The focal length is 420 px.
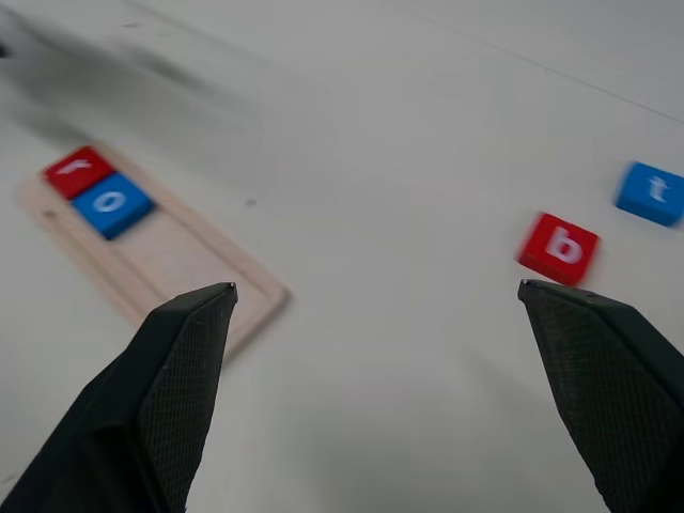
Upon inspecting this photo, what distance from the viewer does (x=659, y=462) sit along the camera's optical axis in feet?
0.198

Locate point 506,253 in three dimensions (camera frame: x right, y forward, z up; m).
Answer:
(0.082, 0.205, 0.001)

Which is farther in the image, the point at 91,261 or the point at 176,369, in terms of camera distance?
the point at 91,261

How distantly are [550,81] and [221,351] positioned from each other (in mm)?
292

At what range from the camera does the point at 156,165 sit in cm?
23.8

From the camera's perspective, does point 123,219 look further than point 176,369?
Yes

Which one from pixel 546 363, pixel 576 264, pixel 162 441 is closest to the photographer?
pixel 162 441

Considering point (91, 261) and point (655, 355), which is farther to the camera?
point (91, 261)

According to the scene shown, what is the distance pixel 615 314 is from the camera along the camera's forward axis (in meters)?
0.074

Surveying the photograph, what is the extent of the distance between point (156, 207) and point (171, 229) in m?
0.017

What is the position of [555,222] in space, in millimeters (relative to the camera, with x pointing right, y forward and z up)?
(110, 212, 17)

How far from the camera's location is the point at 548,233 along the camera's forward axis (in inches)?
8.21

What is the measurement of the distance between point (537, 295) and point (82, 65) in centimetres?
33.4

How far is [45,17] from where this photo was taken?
0.329 meters

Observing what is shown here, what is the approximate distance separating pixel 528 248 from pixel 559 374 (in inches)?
5.06

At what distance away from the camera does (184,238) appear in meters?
0.209

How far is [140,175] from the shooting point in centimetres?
23.2

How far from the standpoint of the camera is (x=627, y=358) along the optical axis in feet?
0.217

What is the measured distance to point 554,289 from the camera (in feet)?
0.303

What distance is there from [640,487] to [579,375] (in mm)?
20

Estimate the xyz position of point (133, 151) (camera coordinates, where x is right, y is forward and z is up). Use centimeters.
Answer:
(-11.9, 24.4, 6.2)

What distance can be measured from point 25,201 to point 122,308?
0.094 metres

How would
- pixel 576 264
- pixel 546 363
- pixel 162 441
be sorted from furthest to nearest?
pixel 576 264
pixel 546 363
pixel 162 441
